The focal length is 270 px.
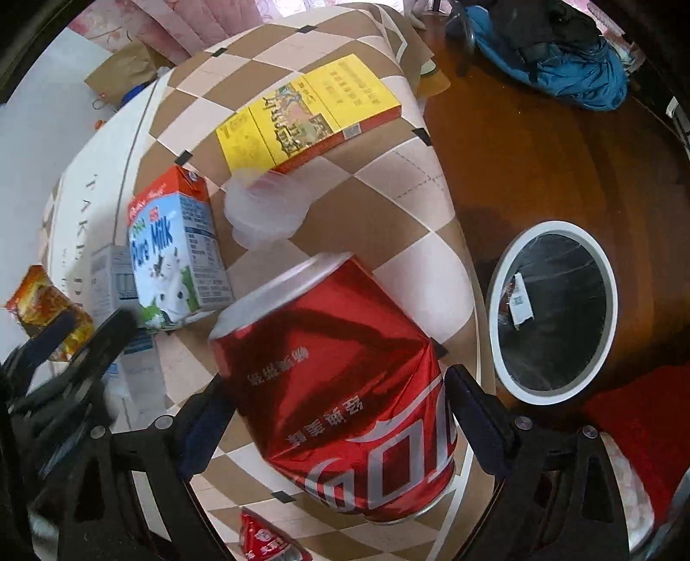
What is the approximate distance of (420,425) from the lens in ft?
0.288

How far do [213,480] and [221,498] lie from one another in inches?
0.95

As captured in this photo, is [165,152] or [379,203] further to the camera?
[165,152]

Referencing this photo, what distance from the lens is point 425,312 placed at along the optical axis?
0.434 ft

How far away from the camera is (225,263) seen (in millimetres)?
149

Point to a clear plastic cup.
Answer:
[263, 207]

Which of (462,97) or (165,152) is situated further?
(462,97)

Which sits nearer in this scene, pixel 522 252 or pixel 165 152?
pixel 165 152

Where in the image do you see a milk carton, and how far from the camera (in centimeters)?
[172, 255], 12.5 centimeters

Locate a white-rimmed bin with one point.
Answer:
(500, 276)

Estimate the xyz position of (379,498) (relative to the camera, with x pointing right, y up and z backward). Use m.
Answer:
(0.015, -0.085, -0.085)

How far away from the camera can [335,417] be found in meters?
0.088

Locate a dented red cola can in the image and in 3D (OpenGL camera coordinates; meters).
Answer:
[345, 388], at (0.001, -0.034, -0.089)

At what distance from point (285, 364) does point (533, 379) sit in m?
0.437

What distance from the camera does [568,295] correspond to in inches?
13.61

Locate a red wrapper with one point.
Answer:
(263,539)

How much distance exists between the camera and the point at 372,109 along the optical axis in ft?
0.414

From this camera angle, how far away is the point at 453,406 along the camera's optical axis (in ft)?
0.310

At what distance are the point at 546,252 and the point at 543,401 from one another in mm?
229

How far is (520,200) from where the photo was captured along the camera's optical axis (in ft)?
1.672

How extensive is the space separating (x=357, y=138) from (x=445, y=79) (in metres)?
0.300

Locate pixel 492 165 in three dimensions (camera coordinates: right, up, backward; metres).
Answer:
(0.363, 0.310, -0.516)

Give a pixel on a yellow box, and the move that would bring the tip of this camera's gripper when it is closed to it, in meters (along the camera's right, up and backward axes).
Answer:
[301,116], offset (-0.026, 0.142, -0.003)
